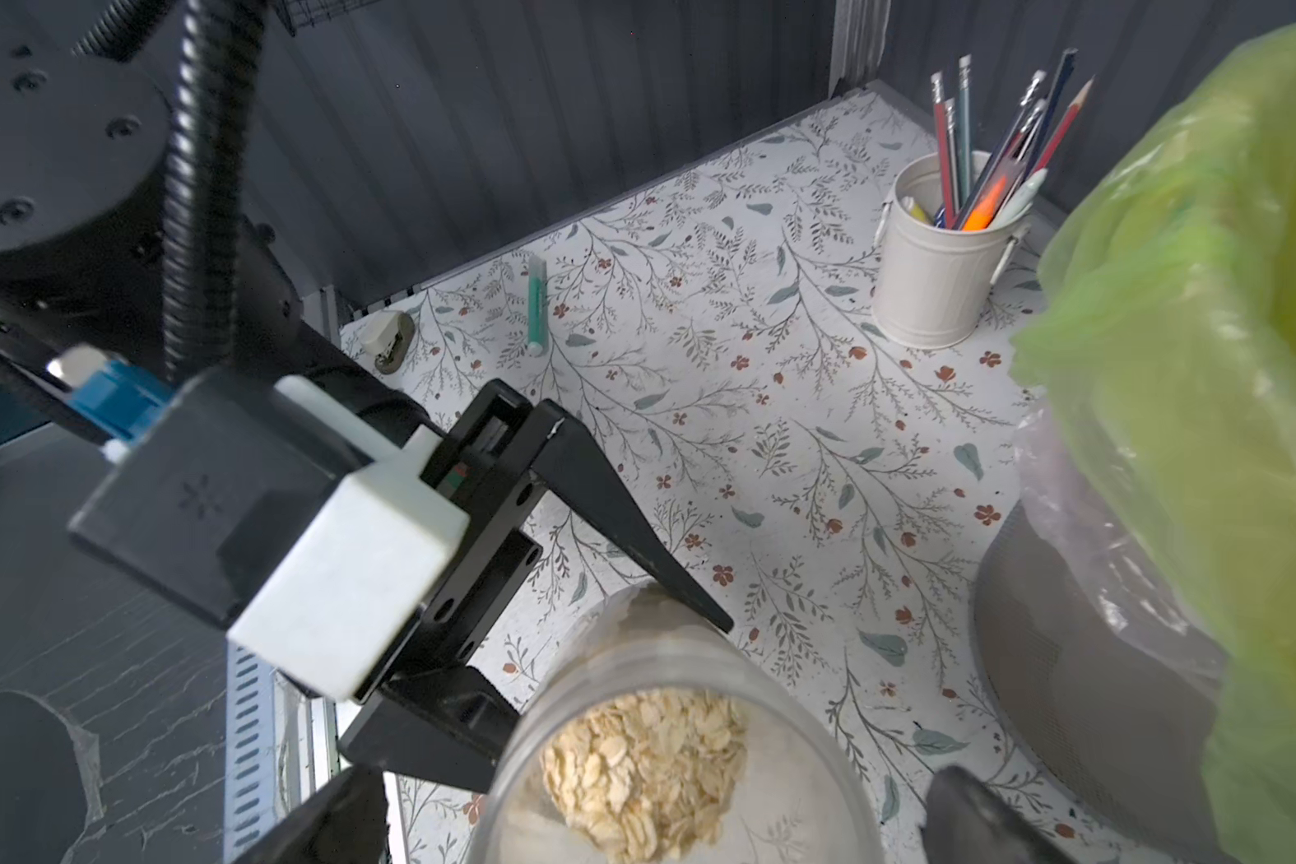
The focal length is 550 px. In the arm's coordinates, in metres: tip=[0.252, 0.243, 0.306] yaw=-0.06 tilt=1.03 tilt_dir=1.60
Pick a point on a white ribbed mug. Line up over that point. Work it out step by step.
White ribbed mug: pixel (939, 267)
Spot straight below the gripper: (728, 844)
Gap right in the image: about 0.182 m
Gap up in the image: about 0.349 m
Image right, in the arm's axes = (cos(yaw), sin(yaw)) = (cos(-0.06), sin(-0.06)) = (0.998, -0.060)
Image up, in the arm's axes = (-sin(yaw), cos(yaw)) = (0.060, 0.998)
Move = gap right * image right + gap up * image up = 0.182 * (0.998, -0.060) + 0.349 * (0.060, 0.998) = (0.203, 0.337) m
New position = tip + move = (0.252, 0.243) + (0.203, 0.337) = (0.455, 0.580) m
Distance to move = sqrt(0.203^2 + 0.337^2) = 0.393 m
Lined up already (within 0.02 m)? 0.393 >= 0.02, so no
